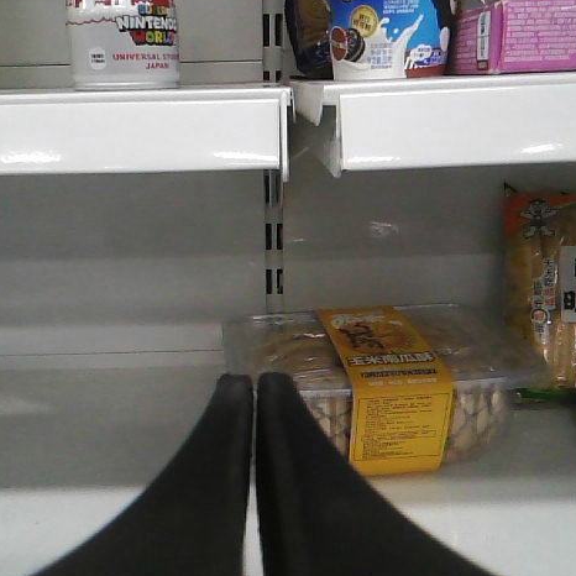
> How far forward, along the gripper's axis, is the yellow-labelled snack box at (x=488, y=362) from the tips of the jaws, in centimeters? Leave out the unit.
30.2
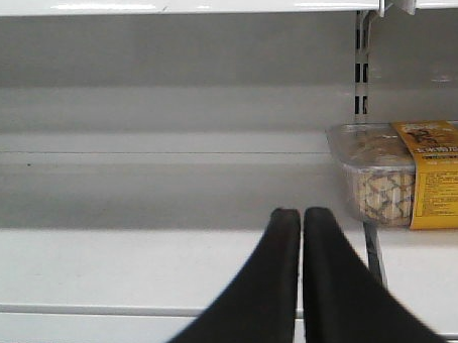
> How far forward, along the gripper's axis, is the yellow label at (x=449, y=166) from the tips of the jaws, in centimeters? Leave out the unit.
37.2
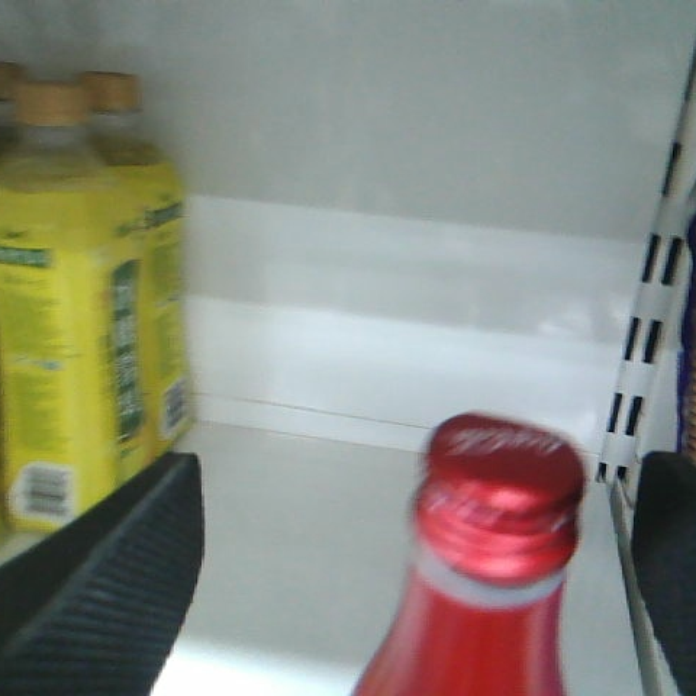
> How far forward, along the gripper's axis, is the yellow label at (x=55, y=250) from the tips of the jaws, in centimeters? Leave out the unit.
20.6
